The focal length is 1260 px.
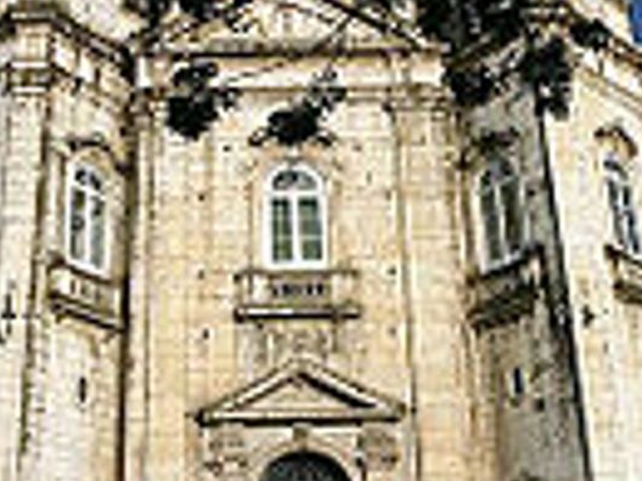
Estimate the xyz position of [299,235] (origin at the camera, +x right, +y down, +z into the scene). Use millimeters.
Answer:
(-466, -120, 27422)

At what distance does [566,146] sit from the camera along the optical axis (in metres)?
26.4

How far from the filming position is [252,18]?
2945 centimetres

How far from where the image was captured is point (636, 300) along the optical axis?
2599 cm

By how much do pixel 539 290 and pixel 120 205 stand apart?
9.39 meters

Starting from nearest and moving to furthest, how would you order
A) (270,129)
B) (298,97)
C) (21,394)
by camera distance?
1. (270,129)
2. (21,394)
3. (298,97)

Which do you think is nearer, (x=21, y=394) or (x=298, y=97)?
(x=21, y=394)

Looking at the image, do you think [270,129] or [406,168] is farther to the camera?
[406,168]

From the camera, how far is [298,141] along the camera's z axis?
13.5 meters

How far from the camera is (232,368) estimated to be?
2572 cm

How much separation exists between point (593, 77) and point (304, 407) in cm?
994

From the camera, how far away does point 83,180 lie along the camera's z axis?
89.8 ft

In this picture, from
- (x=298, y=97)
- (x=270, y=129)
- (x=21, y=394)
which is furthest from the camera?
(x=298, y=97)

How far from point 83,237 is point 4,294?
2589 mm

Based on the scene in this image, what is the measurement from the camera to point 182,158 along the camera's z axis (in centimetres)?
2777

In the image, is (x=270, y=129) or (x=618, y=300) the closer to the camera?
(x=270, y=129)

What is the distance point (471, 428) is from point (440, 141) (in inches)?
257

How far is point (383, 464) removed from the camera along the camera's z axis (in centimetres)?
2467

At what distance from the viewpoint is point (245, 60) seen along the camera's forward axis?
2904 cm

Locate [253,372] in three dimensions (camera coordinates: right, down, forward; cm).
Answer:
(-138, 268, 2570)

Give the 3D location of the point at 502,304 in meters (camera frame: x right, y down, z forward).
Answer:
(3.71, 1.30, 25.98)

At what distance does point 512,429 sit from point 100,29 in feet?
42.9

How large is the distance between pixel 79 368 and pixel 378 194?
7.44 metres
